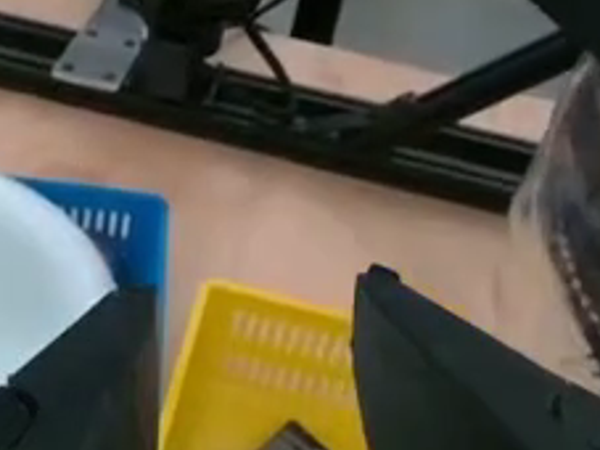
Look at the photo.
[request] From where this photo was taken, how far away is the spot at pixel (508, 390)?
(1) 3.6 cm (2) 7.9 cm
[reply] 2
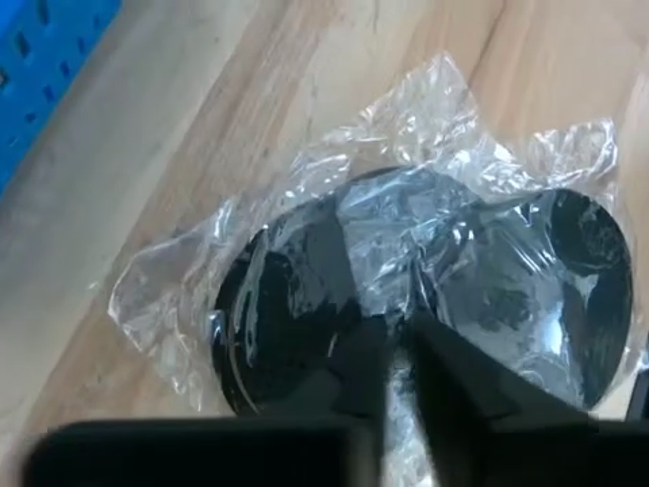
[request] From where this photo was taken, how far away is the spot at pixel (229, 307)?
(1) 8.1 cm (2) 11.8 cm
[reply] 2
